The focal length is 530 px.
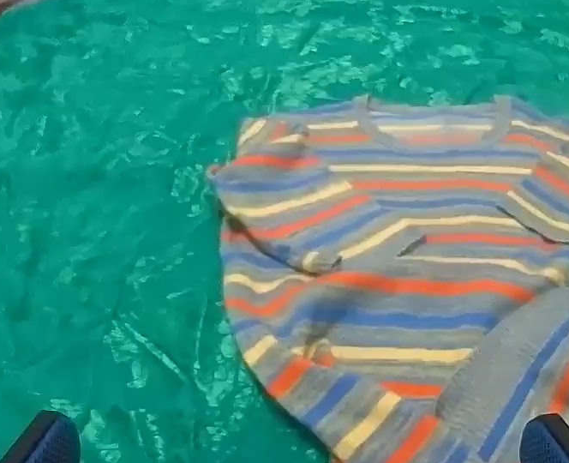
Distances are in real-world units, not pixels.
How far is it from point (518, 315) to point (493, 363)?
0.044m

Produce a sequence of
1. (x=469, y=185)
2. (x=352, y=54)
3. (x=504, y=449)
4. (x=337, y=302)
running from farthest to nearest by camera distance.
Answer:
(x=352, y=54), (x=469, y=185), (x=337, y=302), (x=504, y=449)

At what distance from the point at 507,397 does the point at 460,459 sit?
0.060 metres

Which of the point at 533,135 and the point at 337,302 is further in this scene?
the point at 533,135

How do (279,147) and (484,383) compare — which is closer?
(484,383)

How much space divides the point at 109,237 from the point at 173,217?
60 millimetres

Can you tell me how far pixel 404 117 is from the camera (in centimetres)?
56.2

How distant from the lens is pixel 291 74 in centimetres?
67.4

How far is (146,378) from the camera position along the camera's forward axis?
34.3cm

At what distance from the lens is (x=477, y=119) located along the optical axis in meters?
0.547

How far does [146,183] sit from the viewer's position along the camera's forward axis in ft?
1.673

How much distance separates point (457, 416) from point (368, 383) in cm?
5.9

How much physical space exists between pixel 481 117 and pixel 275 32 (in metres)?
0.392

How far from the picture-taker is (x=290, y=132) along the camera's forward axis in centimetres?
55.4

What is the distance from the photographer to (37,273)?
43.0 centimetres

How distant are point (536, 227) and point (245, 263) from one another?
0.798 ft

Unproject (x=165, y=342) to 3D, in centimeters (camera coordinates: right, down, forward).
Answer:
(-8.4, 7.7, 36.2)

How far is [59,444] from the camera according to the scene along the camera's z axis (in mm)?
100

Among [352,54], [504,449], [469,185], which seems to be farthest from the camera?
[352,54]

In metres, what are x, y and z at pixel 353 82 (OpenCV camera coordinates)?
(0.085, -0.186, 0.643)

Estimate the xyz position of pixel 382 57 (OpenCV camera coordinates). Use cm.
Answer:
(13.4, -24.1, 69.9)

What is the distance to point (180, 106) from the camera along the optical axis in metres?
0.628

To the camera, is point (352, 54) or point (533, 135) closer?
point (533, 135)
